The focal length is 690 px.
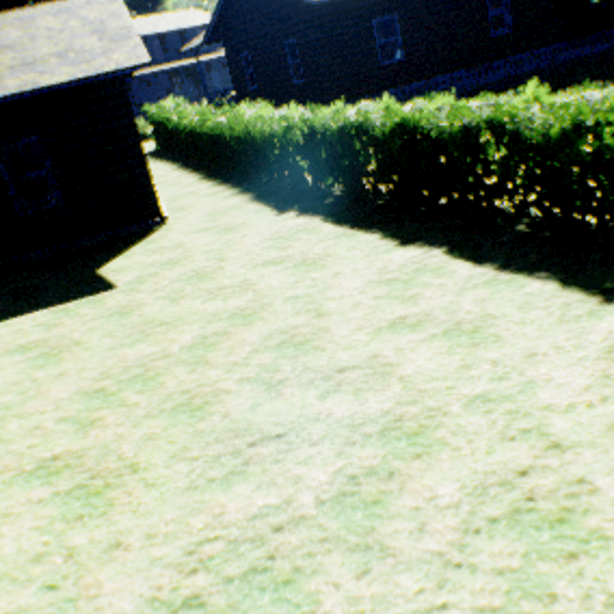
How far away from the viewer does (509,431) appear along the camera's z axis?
5.46m

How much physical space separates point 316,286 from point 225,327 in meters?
1.50

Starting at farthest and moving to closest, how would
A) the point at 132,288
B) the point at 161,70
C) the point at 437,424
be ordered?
the point at 161,70, the point at 132,288, the point at 437,424

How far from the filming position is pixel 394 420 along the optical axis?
5.98 meters

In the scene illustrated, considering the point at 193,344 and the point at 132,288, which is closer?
the point at 193,344

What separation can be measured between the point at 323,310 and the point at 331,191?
292 inches

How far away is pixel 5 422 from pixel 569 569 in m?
6.12

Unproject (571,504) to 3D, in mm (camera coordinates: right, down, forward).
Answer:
(1711, 1275, 4548)

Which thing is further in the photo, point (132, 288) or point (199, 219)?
point (199, 219)

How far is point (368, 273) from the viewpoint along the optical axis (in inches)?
384

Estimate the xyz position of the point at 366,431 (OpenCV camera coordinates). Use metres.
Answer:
(0.50, 1.05, 5.92)

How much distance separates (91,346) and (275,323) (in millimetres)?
2663

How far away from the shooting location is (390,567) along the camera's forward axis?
438cm

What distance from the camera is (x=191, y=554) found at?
4.92m

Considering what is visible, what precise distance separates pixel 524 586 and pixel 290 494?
190 centimetres

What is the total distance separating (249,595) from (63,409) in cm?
410

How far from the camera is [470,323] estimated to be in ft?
24.5

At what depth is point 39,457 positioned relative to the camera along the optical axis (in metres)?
6.78

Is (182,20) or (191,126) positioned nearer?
(191,126)

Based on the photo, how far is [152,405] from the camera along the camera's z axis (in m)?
7.32

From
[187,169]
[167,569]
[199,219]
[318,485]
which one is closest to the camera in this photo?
[167,569]

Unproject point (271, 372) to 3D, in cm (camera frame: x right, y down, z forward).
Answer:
(-39, 69, 741)

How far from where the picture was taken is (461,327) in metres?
7.42
